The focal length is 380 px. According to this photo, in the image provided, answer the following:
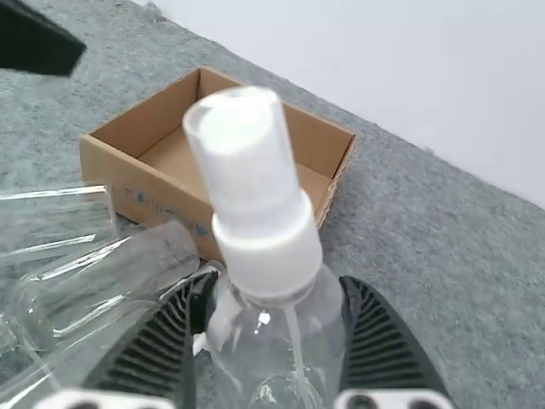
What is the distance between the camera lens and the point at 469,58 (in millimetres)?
398

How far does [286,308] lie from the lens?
0.101 metres

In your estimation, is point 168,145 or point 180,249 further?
point 168,145

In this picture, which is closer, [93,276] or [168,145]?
[93,276]

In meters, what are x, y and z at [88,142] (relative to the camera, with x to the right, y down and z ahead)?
(-0.123, -0.040, 0.246)

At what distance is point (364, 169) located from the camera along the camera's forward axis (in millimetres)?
406

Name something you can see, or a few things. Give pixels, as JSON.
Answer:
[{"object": "held bottle", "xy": [255, 213]}]

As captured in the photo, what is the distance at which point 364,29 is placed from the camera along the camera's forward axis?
0.431 metres

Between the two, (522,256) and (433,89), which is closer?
(522,256)

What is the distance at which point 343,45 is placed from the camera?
45.1 centimetres

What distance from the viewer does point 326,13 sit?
0.441m

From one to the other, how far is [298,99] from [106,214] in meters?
0.301

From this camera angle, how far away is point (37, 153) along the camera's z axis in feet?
0.976

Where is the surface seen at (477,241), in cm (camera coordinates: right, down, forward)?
(18.8, 3.5, 36.7)

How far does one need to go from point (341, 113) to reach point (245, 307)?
0.412 metres

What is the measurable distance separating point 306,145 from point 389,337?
0.281 m

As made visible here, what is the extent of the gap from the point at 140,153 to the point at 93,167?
0.071 meters

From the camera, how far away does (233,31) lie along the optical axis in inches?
20.05
